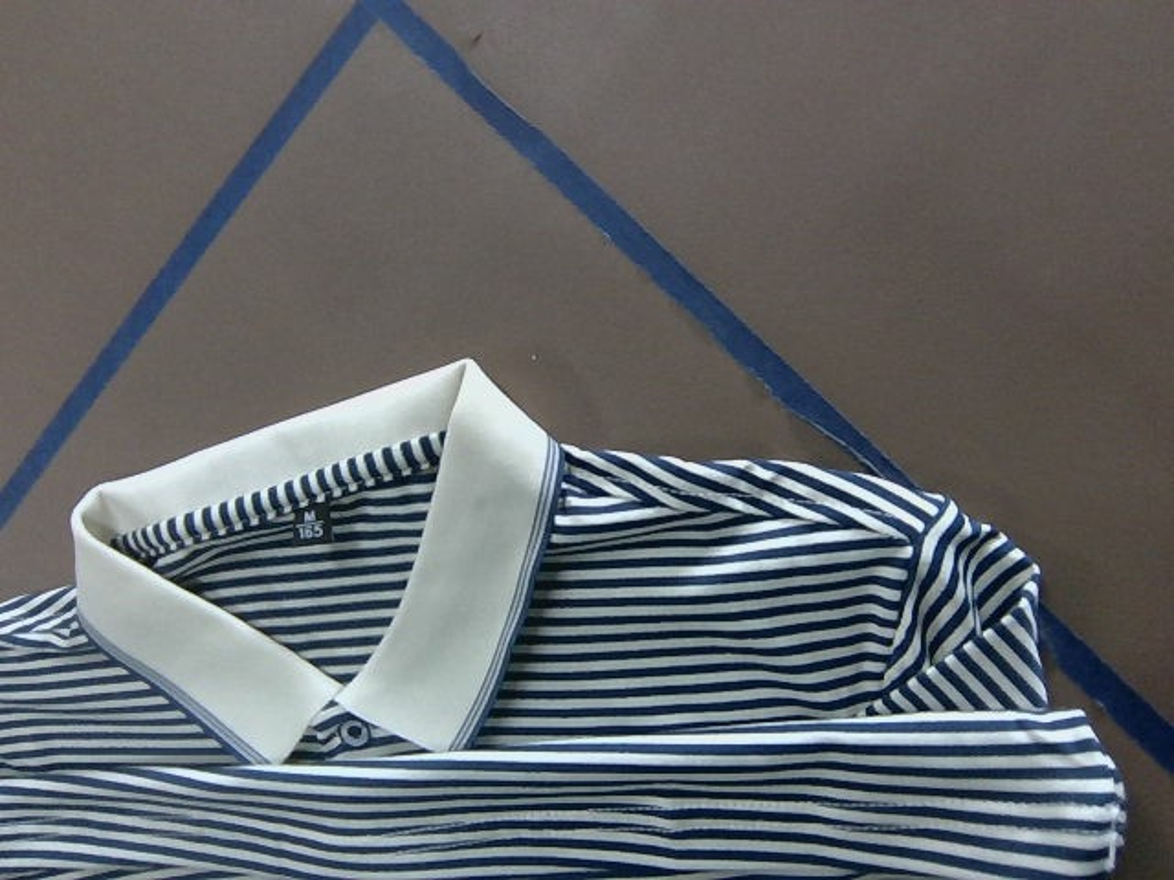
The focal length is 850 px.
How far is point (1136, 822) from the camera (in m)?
0.24
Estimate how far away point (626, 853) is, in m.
0.26
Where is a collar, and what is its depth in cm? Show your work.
Location: (426, 686)
Edge pixels: (281, 422), (386, 729)
Span in pixels = sqrt((386 - 281)**2 + (729 - 422)**2) = 324 px
Physical span ~ 10.9 cm
Depth = focal length * physical span / span in pixels = 850 * 10.9 / 324 = 28.6 cm
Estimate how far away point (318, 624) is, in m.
0.29
